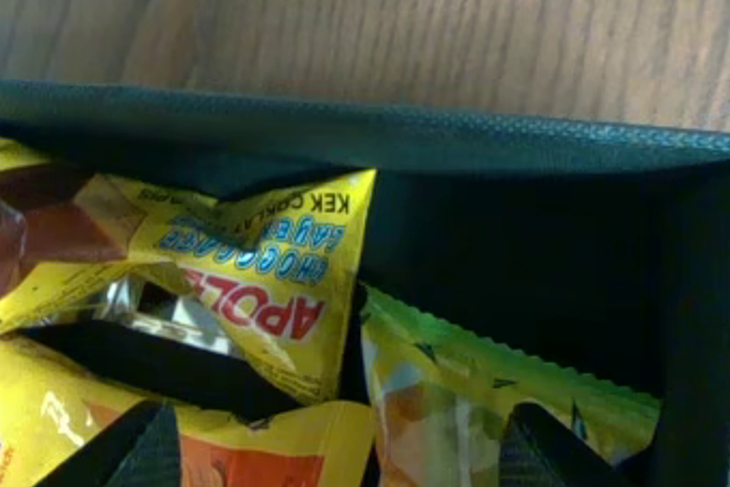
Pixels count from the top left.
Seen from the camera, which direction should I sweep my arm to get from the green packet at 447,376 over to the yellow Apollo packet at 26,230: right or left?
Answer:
left
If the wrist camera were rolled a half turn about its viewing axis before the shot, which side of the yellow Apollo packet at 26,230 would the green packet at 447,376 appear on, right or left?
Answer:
left
